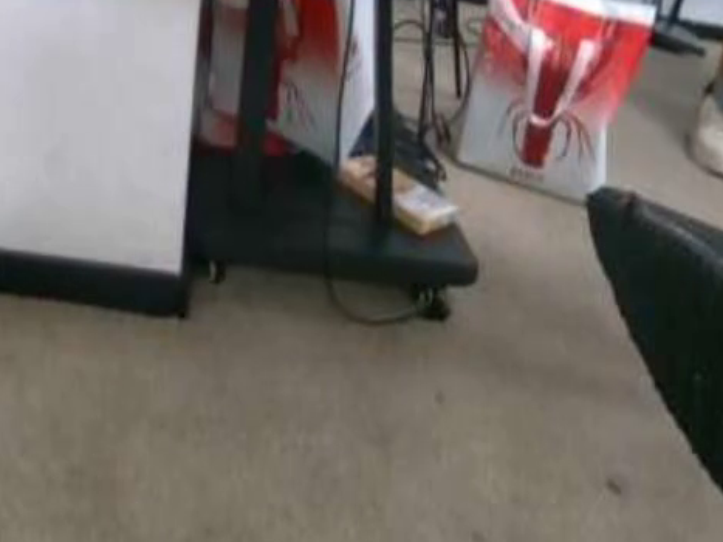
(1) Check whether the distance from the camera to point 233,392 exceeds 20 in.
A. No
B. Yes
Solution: B.
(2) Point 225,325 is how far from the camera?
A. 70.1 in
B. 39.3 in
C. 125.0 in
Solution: B.
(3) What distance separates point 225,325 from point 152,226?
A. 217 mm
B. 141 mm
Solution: B.
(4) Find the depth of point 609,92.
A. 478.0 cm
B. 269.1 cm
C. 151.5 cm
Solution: C.
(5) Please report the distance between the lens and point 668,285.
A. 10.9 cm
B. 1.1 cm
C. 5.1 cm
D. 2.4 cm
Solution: A.
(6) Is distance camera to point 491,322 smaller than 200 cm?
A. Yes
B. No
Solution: A.
